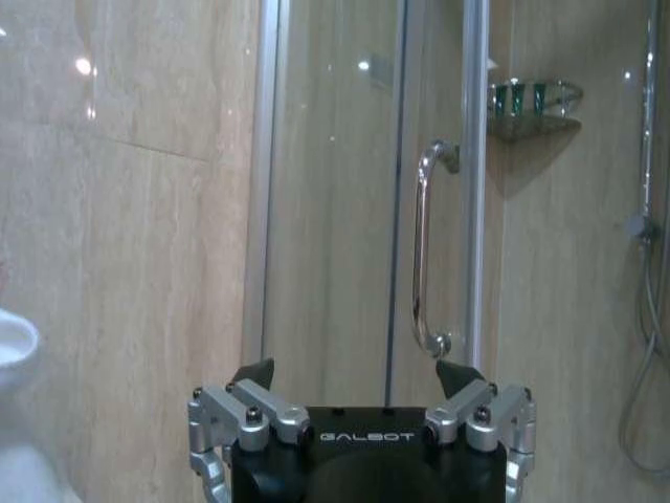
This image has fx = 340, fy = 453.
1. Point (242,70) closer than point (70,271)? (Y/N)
N
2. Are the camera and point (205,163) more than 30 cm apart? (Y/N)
Y
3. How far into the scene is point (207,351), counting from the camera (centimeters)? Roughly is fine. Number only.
63
